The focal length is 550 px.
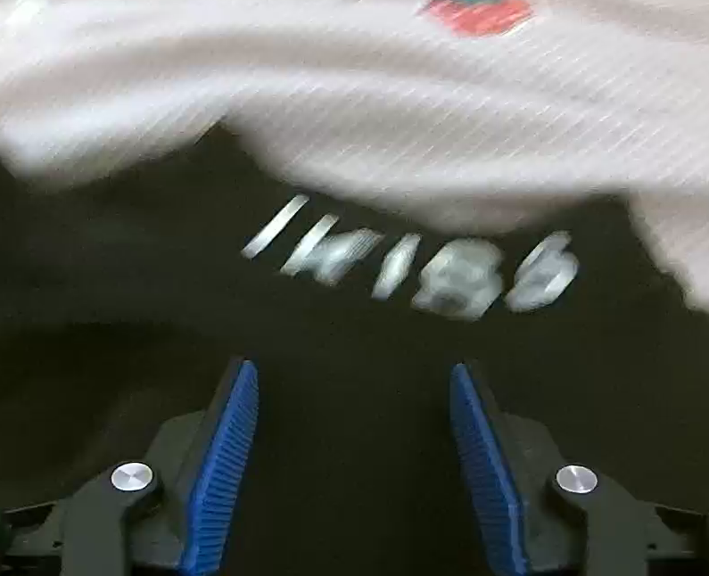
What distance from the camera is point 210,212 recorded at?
0.172 metres

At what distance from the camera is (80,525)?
6.5 cm

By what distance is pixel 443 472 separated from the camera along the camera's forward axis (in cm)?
11.4

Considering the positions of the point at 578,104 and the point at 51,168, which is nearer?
the point at 578,104

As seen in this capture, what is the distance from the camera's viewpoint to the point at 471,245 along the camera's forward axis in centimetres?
15.1

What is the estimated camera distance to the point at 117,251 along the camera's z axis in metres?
0.162

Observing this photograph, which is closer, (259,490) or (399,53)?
(259,490)

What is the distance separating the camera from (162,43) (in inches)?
8.75

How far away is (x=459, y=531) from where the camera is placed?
106 millimetres

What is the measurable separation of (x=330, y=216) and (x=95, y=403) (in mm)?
88

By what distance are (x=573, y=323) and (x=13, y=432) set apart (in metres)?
0.149

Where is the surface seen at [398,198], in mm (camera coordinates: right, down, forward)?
(14, -28, 169)

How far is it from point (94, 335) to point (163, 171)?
75 mm

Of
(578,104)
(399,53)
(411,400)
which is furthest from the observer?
(399,53)

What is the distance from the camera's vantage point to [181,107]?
0.199 metres

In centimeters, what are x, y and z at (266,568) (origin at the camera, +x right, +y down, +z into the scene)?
(-1.8, 5.9, 10.4)

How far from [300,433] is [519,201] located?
0.305ft

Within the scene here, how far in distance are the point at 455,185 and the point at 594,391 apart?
76 millimetres

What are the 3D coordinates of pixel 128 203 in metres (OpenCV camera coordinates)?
(-0.080, -0.029, 0.181)

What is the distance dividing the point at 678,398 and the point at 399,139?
119 mm

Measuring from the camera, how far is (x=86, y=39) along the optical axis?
9.52 inches

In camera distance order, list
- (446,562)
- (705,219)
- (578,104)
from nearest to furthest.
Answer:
(446,562) < (705,219) < (578,104)
